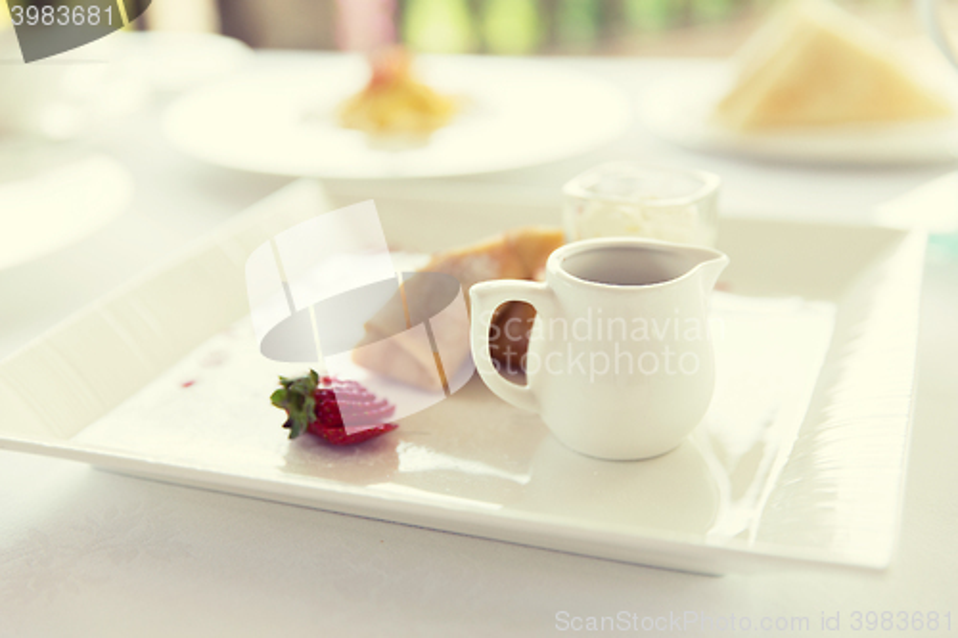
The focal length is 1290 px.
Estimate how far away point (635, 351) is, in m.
0.40
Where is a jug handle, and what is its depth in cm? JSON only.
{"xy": [483, 326], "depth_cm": 41.8}
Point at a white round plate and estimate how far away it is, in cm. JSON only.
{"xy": [468, 144], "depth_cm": 71.8}
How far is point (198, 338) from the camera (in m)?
0.50
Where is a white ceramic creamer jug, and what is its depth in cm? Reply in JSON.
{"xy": [612, 343], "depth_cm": 39.9}
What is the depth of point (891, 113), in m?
0.71
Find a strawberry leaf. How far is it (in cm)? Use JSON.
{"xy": [297, 401], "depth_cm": 42.1}
